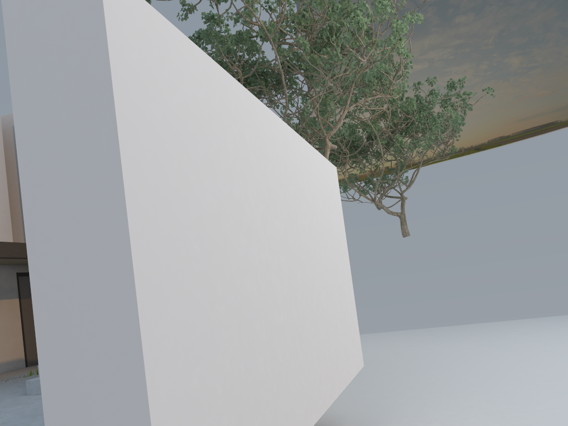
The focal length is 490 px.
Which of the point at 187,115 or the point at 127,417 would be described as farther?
the point at 187,115

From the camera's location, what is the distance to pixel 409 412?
18.6ft

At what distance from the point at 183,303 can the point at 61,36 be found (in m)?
1.16

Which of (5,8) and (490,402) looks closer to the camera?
(5,8)

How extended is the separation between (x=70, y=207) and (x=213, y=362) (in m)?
0.92

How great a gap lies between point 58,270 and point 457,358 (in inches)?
321

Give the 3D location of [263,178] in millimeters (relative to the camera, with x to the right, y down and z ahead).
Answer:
(-139, -226, 3354)

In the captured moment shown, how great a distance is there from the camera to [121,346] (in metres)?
1.79

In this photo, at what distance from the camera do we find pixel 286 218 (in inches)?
145

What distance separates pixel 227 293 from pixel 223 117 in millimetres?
1028

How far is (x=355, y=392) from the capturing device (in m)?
7.05

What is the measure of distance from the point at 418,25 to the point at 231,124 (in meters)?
18.4

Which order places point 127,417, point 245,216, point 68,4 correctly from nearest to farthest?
point 127,417 → point 68,4 → point 245,216

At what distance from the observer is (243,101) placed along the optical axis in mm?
3245

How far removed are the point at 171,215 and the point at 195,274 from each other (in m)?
0.30

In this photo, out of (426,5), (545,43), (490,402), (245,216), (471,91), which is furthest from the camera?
(426,5)

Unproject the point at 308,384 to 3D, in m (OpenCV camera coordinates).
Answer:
(0.18, 1.25, 3.51)

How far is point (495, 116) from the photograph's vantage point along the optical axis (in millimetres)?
17384

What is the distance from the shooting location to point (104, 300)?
1.83 meters

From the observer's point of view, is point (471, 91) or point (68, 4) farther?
point (471, 91)

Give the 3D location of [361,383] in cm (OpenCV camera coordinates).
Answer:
(122, 269, 756)

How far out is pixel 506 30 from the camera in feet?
56.7

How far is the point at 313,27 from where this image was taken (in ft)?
24.4
